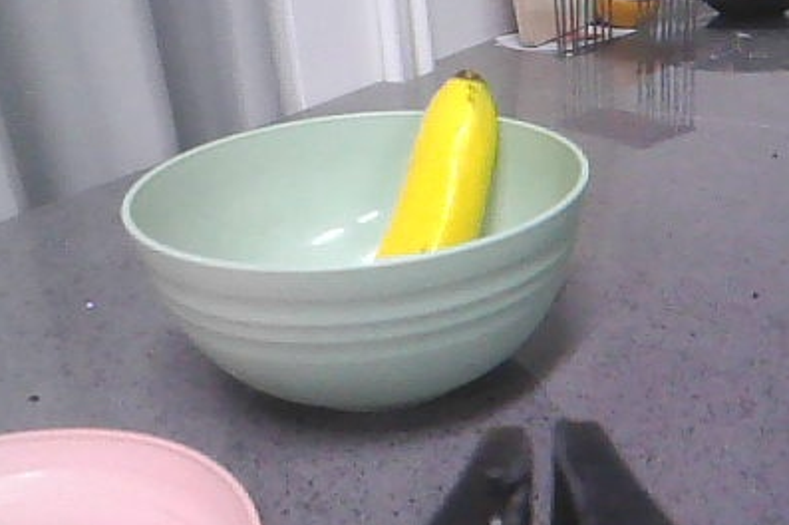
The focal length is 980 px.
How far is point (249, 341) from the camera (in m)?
0.363
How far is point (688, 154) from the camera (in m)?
0.745
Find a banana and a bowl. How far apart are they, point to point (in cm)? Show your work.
Banana: at (440, 211), depth ≈ 45.5 cm
Bowl: at (259, 227), depth ≈ 48.8 cm
Difference across the image ≈ 9.3 cm
Depth difference = 48.8 − 45.5 = 3.3 cm
Total distance = √(difference across the image² + depth difference²) = √(9.3² + 3.3²) = 9.9 cm
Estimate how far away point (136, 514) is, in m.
0.352
